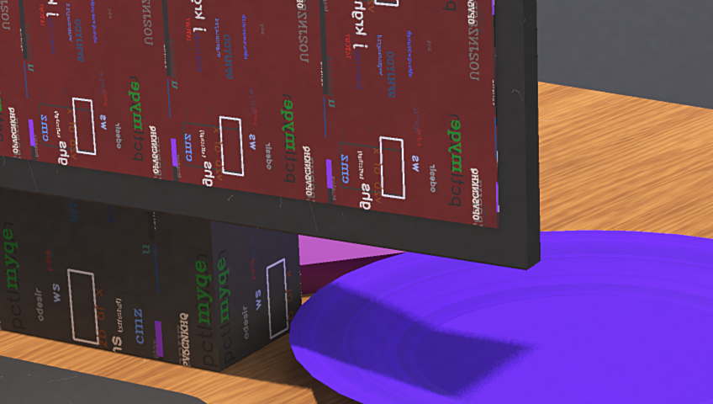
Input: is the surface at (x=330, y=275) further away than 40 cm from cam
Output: Yes
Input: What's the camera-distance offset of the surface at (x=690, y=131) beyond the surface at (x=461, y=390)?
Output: 35.4 cm
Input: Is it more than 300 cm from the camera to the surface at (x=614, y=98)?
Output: No
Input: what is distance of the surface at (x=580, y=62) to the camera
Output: 413.9 cm
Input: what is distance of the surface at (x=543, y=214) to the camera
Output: 106.8 cm
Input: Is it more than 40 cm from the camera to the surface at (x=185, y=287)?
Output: Yes
